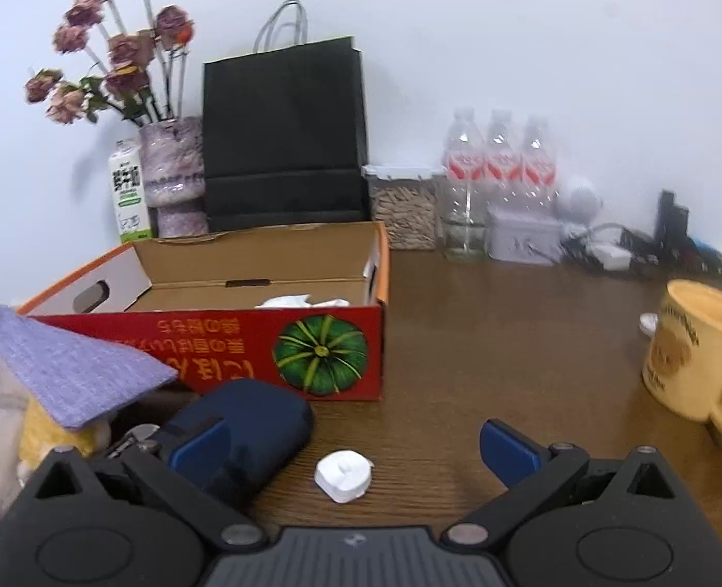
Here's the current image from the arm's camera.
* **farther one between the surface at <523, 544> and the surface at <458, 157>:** the surface at <458, 157>
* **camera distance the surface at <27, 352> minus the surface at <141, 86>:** -31.3 cm
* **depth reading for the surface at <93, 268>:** 36.6 cm
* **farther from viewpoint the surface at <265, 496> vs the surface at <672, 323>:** the surface at <672, 323>
